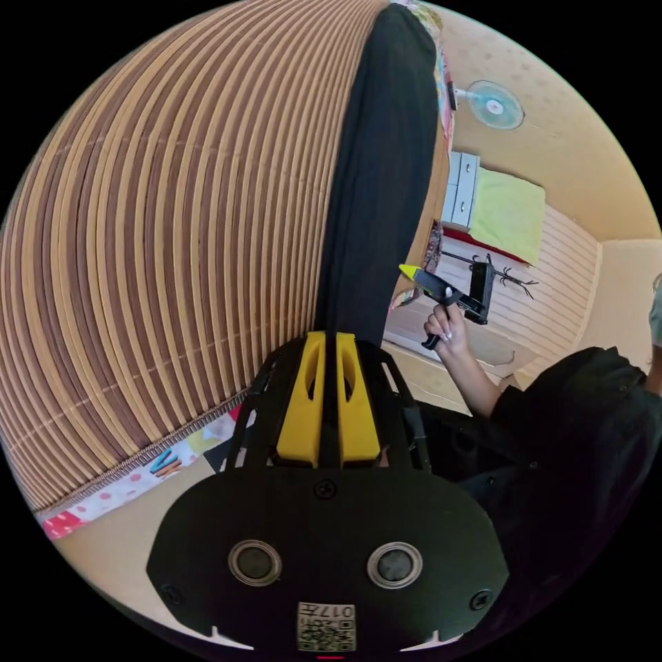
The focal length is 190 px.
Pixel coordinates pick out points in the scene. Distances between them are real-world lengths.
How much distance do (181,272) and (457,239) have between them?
2.76 meters

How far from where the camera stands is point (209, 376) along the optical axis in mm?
156

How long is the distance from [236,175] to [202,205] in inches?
1.50

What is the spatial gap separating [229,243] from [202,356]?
9.9 centimetres

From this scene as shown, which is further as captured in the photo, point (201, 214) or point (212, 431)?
point (212, 431)

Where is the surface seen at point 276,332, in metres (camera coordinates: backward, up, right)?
(-0.220, 0.006, -0.068)

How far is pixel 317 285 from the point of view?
0.847 feet

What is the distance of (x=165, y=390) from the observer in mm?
119

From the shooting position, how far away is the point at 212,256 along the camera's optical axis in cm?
12.5

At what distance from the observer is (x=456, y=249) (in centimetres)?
202.0

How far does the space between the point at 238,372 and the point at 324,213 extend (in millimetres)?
214

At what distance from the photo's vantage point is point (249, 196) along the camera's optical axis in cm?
12.8

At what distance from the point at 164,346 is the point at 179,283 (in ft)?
0.16

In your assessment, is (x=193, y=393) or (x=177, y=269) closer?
(x=177, y=269)

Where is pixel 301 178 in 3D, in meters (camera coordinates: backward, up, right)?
(-0.160, 0.167, -0.035)

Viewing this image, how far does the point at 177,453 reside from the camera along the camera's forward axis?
13.6 cm

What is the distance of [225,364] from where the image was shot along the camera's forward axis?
169 millimetres

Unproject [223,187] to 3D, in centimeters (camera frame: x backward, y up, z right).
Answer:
(-10.5, 11.4, -8.5)

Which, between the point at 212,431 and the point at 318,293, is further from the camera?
the point at 318,293

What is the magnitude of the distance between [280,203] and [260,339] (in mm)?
142

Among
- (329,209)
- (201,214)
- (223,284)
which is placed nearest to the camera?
(201,214)

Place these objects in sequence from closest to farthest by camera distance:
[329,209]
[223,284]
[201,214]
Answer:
[201,214]
[223,284]
[329,209]

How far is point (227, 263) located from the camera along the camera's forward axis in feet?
0.46
